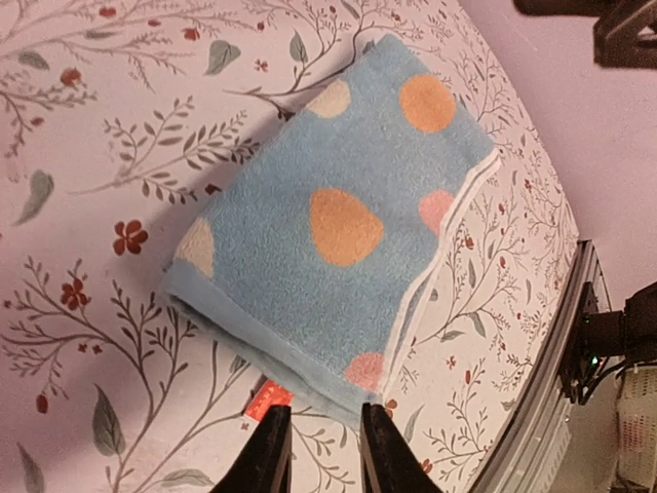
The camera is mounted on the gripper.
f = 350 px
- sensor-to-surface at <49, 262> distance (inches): 5
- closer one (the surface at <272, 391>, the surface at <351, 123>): surface at <272, 391>
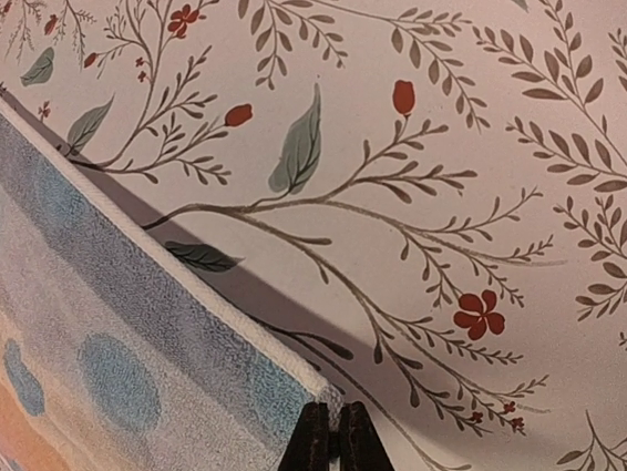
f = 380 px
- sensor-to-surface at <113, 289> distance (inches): 5
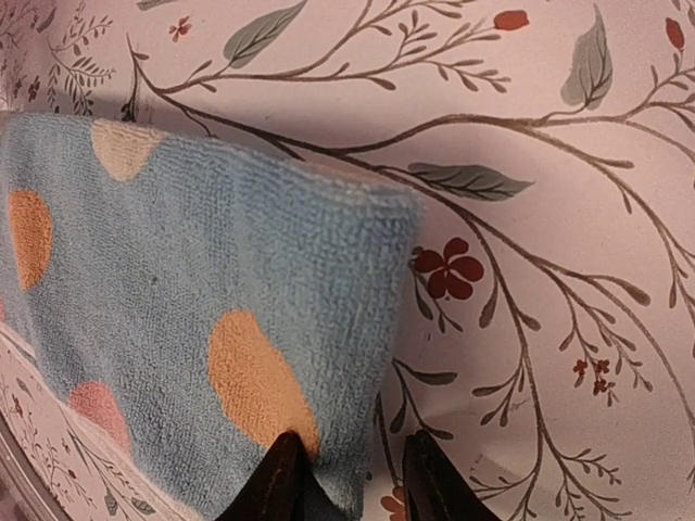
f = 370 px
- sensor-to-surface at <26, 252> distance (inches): 5
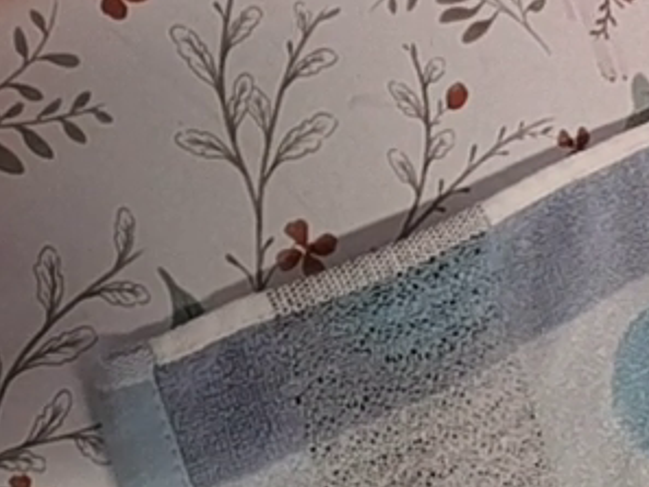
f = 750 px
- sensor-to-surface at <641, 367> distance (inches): 8
